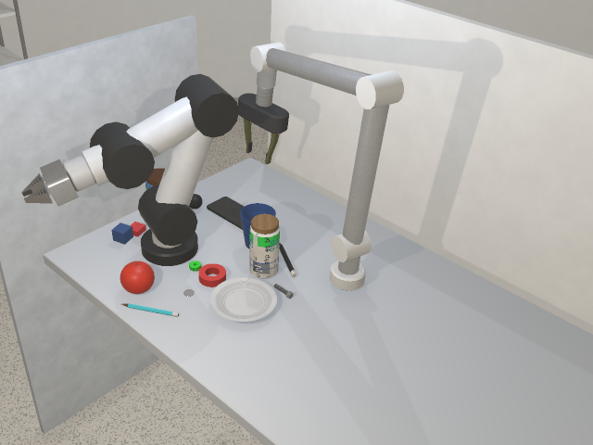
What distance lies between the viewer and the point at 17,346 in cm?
251.4

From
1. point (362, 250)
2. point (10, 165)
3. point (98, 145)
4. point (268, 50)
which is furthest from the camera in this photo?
point (10, 165)

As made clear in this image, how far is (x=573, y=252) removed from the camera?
150.7cm

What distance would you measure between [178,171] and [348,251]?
41.1cm

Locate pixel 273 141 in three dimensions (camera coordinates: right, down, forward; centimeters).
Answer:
(-5.7, -20.3, 170.7)

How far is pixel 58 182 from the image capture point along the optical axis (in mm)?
1333

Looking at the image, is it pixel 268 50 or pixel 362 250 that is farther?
pixel 268 50

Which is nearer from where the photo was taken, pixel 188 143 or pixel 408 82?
pixel 188 143

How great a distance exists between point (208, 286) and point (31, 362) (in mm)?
828

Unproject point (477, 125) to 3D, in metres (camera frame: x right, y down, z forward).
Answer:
(0.410, -0.219, 1.544)

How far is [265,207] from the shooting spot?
64.88 inches

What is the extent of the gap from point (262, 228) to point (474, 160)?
0.52 metres

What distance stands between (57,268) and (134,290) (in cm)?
22.8

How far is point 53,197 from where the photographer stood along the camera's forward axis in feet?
4.40

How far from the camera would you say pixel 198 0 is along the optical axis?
13.220 ft

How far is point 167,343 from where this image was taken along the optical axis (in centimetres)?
137.6

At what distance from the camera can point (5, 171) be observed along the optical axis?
170.0cm

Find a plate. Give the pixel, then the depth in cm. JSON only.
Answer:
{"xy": [243, 299], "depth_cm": 148.9}
